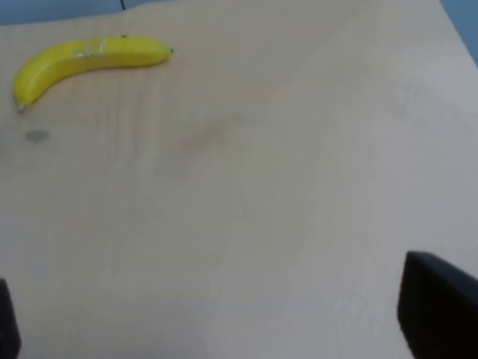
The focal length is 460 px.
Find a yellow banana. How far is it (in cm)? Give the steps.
Position in the image: (63, 60)
Edge pixels: (14, 87), (152, 38)
Size in the image = √((152 - 14)² + (87 - 38)²) = 146 px
Real size ≈ 16.6 cm
Distance from the camera = focal length · real size / size in the image = 460 · 16.6 / 146 = 52.3 cm
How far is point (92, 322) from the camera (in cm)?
38.0
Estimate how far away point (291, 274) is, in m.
0.398
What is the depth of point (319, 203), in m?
0.439
